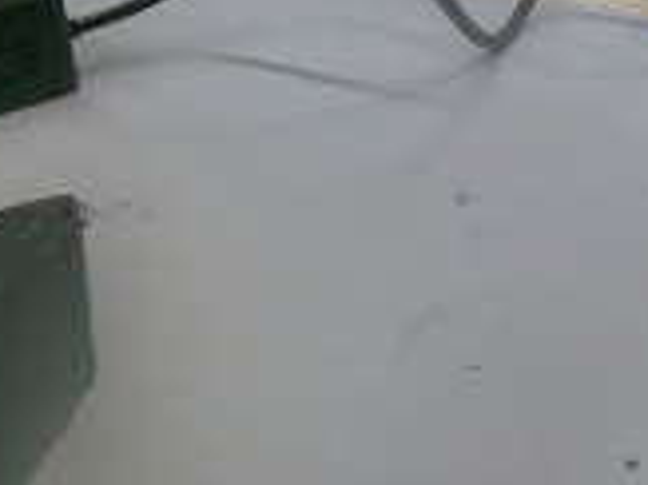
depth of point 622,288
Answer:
approximately 24.5 cm
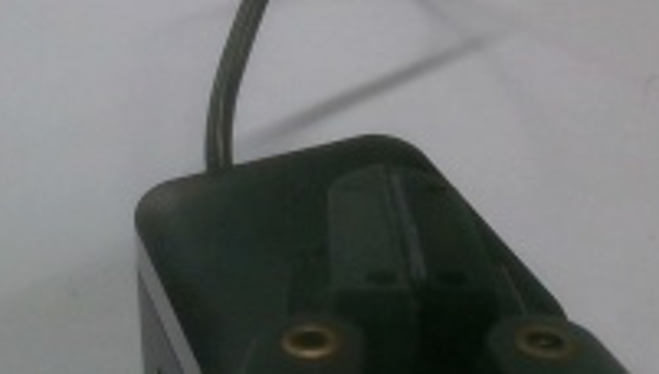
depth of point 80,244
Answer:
approximately 19.2 cm
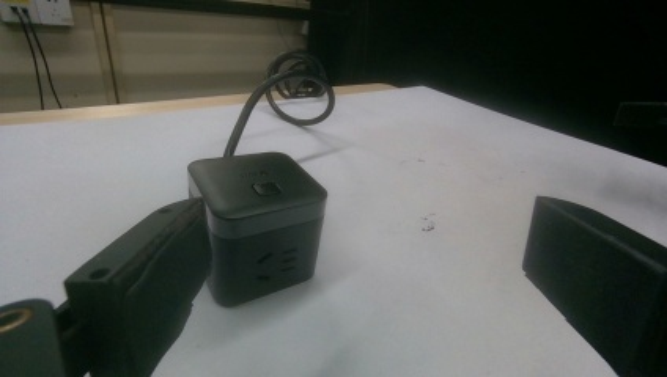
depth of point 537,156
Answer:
approximately 44.7 cm
